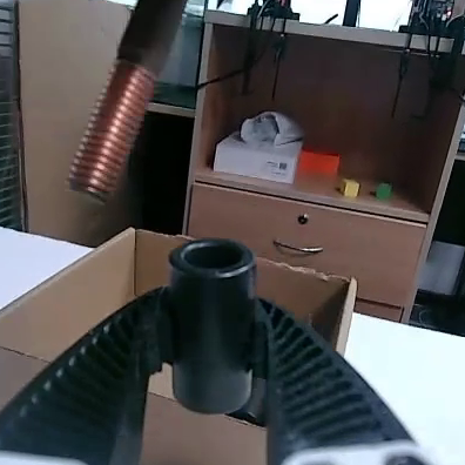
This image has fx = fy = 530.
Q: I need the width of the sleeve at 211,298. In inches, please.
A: 0.8 in, roughly.
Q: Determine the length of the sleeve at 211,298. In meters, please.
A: It measures roughly 0.045 m.
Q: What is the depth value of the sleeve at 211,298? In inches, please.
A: 4.8 in or so.
